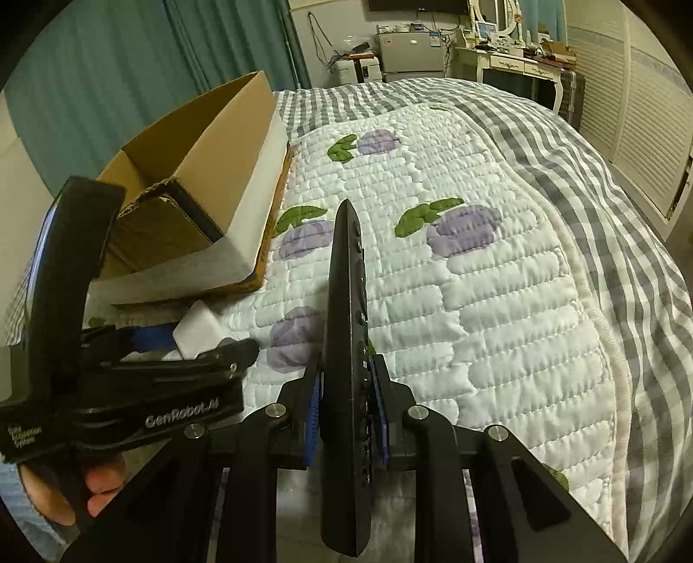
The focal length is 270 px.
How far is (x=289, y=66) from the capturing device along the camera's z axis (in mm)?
1519

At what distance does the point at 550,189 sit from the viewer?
12.5 centimetres

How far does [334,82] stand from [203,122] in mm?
2004

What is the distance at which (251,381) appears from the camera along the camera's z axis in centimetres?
14.6

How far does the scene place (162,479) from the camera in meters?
0.042

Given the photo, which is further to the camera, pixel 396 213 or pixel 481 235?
pixel 396 213

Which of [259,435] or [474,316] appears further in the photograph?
[474,316]

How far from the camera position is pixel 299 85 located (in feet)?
5.440

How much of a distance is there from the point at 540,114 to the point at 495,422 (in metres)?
0.316

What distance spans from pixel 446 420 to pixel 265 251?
0.586 ft

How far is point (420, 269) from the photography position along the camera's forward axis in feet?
0.464

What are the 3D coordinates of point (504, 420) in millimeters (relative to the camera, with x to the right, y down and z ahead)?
(62, 51, 82)

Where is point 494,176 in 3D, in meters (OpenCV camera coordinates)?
(0.106, -0.082, 0.157)

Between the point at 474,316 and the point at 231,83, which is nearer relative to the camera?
the point at 474,316

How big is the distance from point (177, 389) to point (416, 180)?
20.4cm

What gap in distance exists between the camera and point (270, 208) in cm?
21.2

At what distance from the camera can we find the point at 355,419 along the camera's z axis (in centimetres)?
7.7

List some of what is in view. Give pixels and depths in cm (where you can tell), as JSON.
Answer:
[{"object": "grey cabinet", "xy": [412, 52]}, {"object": "open cardboard box", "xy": [204, 143], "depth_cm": 11.9}, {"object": "white quilt", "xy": [490, 277], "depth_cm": 11.8}, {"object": "remote", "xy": [347, 373], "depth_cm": 8.7}, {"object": "bed", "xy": [585, 243]}, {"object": "white dresser", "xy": [516, 65]}]
